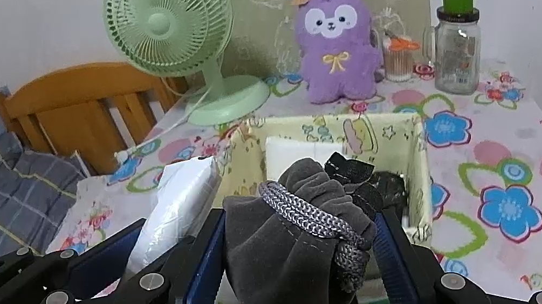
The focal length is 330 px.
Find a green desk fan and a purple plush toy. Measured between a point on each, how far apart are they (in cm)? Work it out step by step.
Green desk fan: at (167, 8), depth ≈ 43.3 cm
Purple plush toy: at (341, 61), depth ≈ 54.2 cm
Gap across the image ≈ 26.9 cm
Depth gap = 54.2 - 43.3 = 10.9 cm
Distance = √(gap across the image² + depth gap²) = √(26.9² + 10.9²) = 29.0 cm
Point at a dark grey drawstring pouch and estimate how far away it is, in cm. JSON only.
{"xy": [296, 261], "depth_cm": 9.4}
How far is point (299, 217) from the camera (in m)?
0.101
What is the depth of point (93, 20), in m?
0.709
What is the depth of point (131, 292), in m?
0.069
